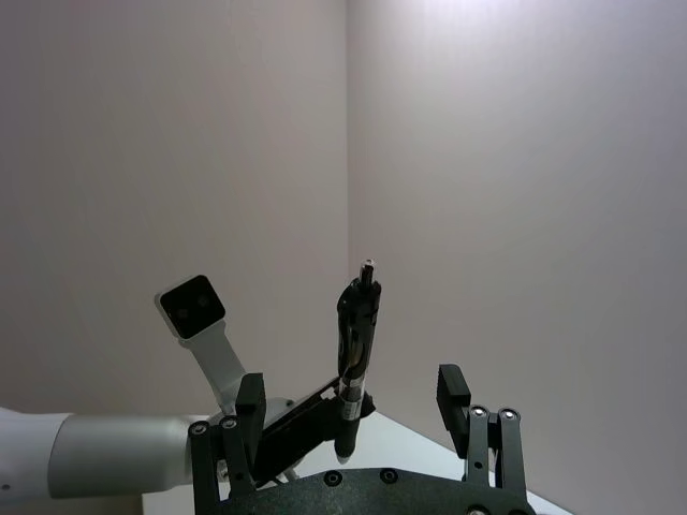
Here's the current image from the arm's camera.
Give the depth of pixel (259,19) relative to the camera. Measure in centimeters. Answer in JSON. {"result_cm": 73.2}
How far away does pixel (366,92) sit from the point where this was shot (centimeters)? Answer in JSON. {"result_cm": 88.6}
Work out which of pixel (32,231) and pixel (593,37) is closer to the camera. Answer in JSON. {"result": "pixel (593,37)"}
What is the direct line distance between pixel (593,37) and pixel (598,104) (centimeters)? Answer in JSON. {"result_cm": 7.9}
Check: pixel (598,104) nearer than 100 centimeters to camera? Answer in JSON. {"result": true}
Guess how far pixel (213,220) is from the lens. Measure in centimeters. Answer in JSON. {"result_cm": 74.2}
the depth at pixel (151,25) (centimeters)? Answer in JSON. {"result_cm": 63.5}
